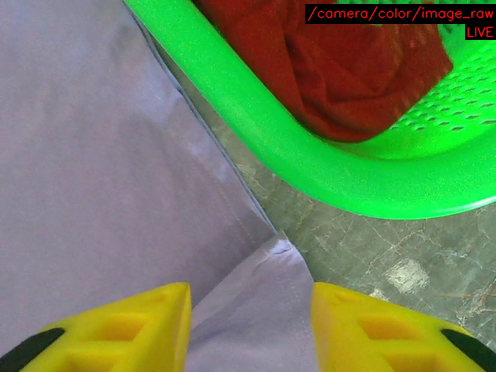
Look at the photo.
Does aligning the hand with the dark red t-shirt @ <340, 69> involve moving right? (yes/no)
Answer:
yes
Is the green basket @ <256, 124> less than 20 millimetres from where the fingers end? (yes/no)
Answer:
no
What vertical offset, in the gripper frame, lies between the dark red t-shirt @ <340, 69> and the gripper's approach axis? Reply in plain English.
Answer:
That's 56 millimetres up, gripper frame.
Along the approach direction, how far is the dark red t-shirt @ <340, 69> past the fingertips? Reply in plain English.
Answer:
Roughly 106 millimetres.
